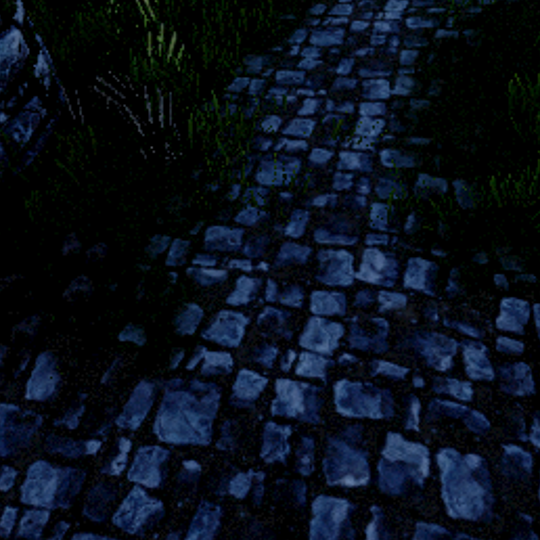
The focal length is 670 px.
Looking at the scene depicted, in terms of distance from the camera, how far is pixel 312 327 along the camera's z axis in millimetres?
5177

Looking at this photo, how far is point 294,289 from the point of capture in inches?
214

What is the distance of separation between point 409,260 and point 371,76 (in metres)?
2.88

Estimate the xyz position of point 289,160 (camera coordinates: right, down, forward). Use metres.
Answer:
(0.17, -1.10, 6.64)

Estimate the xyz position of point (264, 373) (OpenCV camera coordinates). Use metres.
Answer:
(-0.07, 0.69, 4.84)

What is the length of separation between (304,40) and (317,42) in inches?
6.5

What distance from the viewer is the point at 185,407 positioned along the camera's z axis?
4634 mm

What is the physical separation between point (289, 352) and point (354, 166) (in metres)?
2.32

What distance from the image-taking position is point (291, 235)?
5889 millimetres

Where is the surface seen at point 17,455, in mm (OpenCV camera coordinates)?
(-1704, 1236, 4458)

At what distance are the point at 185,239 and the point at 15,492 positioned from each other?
2469 millimetres

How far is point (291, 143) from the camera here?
6.84m

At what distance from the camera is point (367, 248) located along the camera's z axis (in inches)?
228

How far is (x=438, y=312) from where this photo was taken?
5.34m

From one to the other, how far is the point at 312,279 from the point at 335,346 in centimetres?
67

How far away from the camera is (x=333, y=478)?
14.3 feet

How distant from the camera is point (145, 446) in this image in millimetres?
4460
